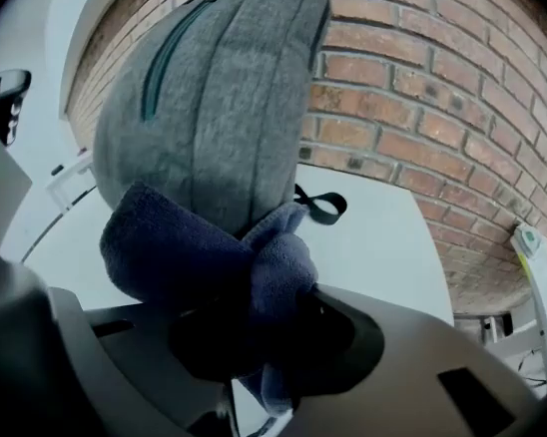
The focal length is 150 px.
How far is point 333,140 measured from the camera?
266mm

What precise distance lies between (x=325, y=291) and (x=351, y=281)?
7.5 centimetres

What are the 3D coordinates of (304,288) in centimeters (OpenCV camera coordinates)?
(1.9, 4.4, 8.9)

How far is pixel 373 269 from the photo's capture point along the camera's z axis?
0.147 metres

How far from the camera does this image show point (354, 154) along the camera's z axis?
0.268 metres

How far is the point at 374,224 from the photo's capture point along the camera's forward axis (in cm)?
19.4

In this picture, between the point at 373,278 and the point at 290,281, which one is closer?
the point at 290,281

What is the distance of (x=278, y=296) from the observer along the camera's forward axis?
0.086 m

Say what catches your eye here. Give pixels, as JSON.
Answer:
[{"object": "bunched dark blue cloth", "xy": [202, 254]}]

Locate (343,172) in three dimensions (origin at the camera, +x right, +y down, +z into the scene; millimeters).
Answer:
(154, -101, 302)

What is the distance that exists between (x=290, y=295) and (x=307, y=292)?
0.039ft

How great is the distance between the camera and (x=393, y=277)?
0.452ft

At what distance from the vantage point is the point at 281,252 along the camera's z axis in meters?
0.098

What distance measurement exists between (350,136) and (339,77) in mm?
111

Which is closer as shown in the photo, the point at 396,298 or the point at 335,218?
the point at 396,298

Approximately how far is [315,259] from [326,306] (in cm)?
8.8

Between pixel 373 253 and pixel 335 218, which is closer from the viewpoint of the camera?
pixel 373 253

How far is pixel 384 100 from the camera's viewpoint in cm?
17.9
